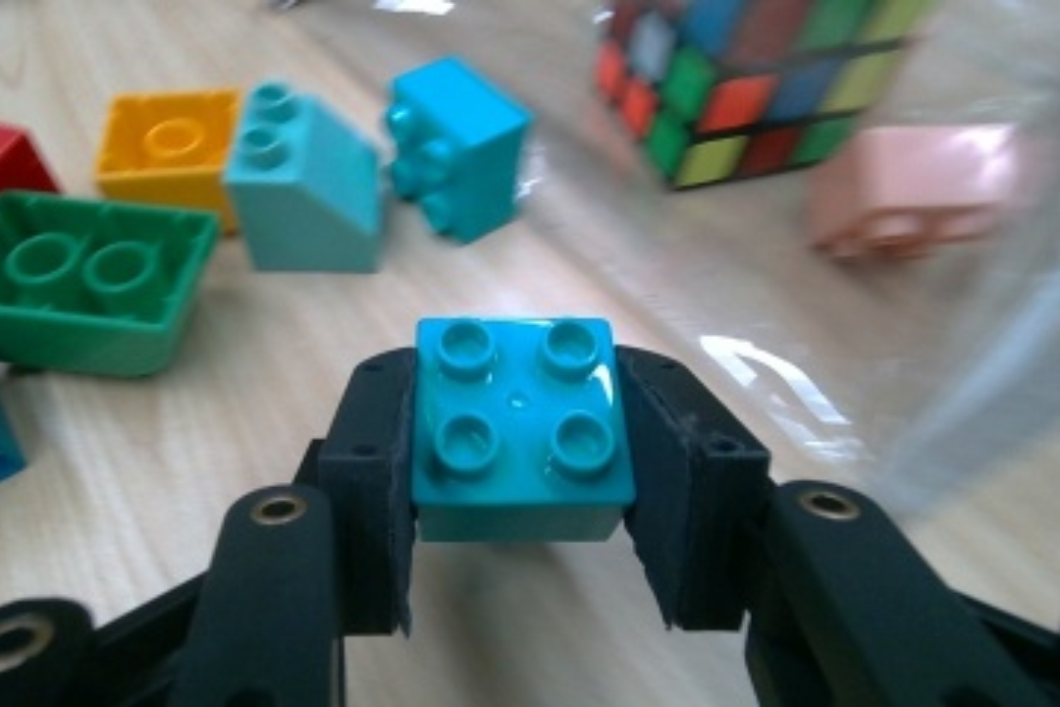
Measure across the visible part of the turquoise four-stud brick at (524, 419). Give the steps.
True span ≈ 3.3 cm
Opposite edges: (524, 319), (524, 540)
Span in pixels = 540 - 319 = 221 px
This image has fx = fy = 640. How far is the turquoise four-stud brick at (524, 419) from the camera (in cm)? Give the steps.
Distance = focal length × true span / span in pixels = 640 × 3.3 / 221 = 9.6 cm
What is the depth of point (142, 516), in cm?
12.3
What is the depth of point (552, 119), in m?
0.20
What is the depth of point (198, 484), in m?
0.13
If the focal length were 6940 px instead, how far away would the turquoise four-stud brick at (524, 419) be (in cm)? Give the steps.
Distance = focal length × true span / span in pixels = 6940 × 3.3 / 221 = 103.6 cm
